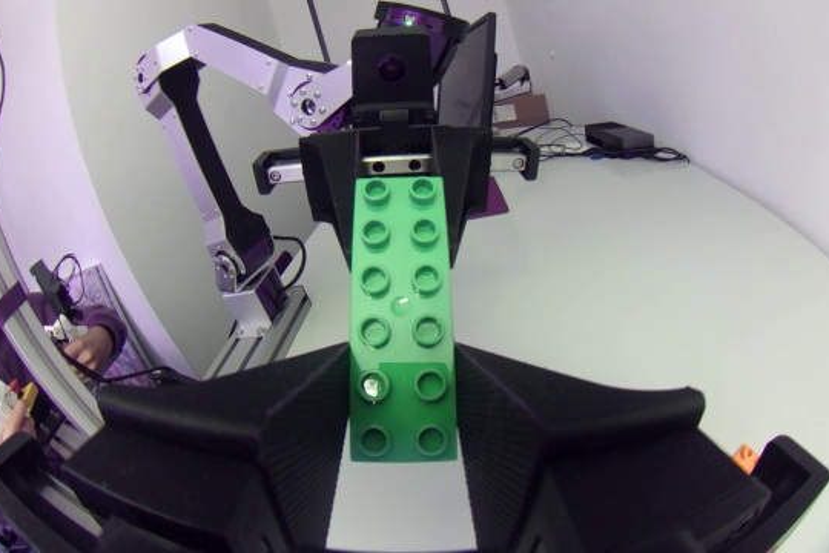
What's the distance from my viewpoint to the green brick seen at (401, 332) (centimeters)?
10.8
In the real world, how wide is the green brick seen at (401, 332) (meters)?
0.032
